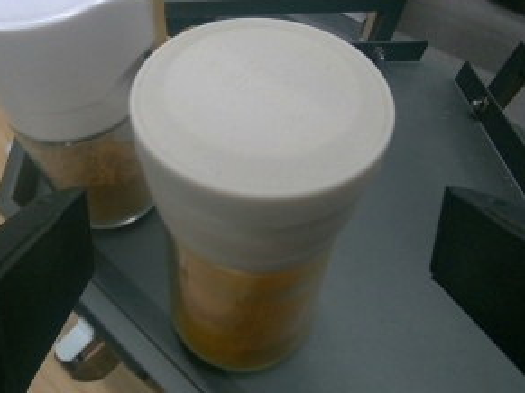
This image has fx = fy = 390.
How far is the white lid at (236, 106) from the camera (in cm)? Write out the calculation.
Physical span ≈ 5.0 cm
Edges: (133, 101), (394, 116)
Span in the image = √((394 − 133)² + (116 − 101)²) = 261 px
Distance from the camera = focal length × physical span / span in the image = 390 × 5.0 / 261 = 7.5 cm
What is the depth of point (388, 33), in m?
0.262
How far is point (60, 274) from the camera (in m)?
0.080
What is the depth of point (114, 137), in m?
0.145
